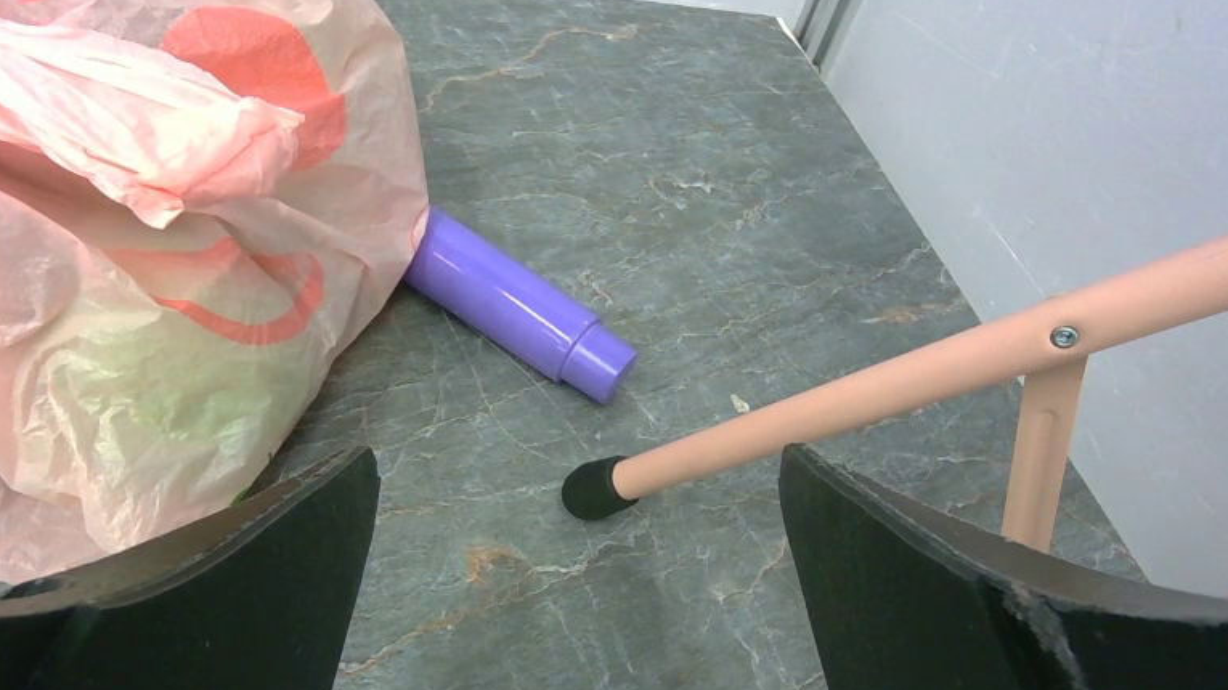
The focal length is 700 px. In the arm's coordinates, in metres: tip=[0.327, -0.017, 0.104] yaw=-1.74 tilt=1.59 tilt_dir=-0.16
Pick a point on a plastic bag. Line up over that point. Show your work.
Plastic bag: at (169, 180)
Where the gripper would land: (530, 622)
Error right in the image: about -0.087 m
Error up in the image: about 0.032 m
Image right, in the arm's axes = (cos(yaw), sin(yaw)) = (cos(-1.74), sin(-1.74)) = (-0.168, -0.986)
Image up, in the arm's axes = (-sin(yaw), cos(yaw)) = (0.986, -0.168)
Move = error right * image right + error up * image up = -0.087 * (-0.168, -0.986) + 0.032 * (0.986, -0.168) = (0.046, 0.080) m
Goal = tip + move = (0.327, -0.017) + (0.046, 0.080) = (0.373, 0.063) m
Distance to move = sqrt(0.046^2 + 0.080^2) = 0.092 m
Lined up before moving (within 0.02 m)? 0.092 >= 0.02, so no
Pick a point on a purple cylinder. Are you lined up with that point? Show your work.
Purple cylinder: at (466, 276)
Where the gripper would land: (530, 622)
Error right in the image: about -0.035 m
Error up in the image: about 0.122 m
Image right, in the arm's axes = (cos(yaw), sin(yaw)) = (cos(-1.74), sin(-1.74)) = (-0.168, -0.986)
Image up, in the arm's axes = (-sin(yaw), cos(yaw)) = (0.986, -0.168)
Move = error right * image right + error up * image up = -0.035 * (-0.168, -0.986) + 0.122 * (0.986, -0.168) = (0.126, 0.014) m
Goal = tip + move = (0.327, -0.017) + (0.126, 0.014) = (0.453, -0.003) m
Distance to move = sqrt(0.126^2 + 0.014^2) = 0.127 m
Lined up (within 0.02 m)? 0.127 >= 0.02, so no
